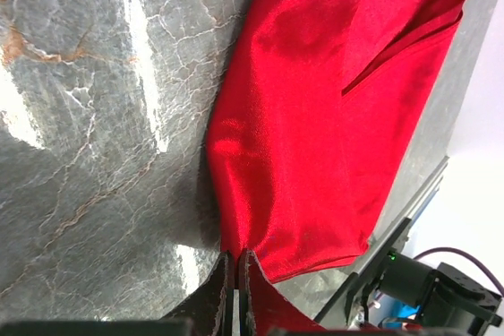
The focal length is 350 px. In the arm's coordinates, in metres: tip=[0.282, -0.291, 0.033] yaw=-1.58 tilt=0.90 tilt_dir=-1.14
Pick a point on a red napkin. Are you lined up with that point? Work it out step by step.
Red napkin: pixel (330, 77)
Spot straight below the gripper: (195, 234)
Offset right in the picture ≈ 0.096 m
Offset up in the picture ≈ 0.059 m
Picture right, in the arm's axes = (cos(yaw), sin(yaw)) = (cos(-1.58), sin(-1.58)) = (-0.009, -1.000)
Picture up, in the arm's axes = (-sin(yaw), cos(yaw)) = (1.000, -0.009)
Move = offset right · picture right + offset up · picture up = 0.096 · (-0.009, -1.000) + 0.059 · (1.000, -0.009) = (0.058, -0.097) m
New position = tip + move = (0.282, -0.291) + (0.058, -0.097) = (0.340, -0.388) m
Length of the move = √(0.058² + (-0.097)²) = 0.113 m
Lined up (within 0.02 m)? 0.113 ≥ 0.02, so no
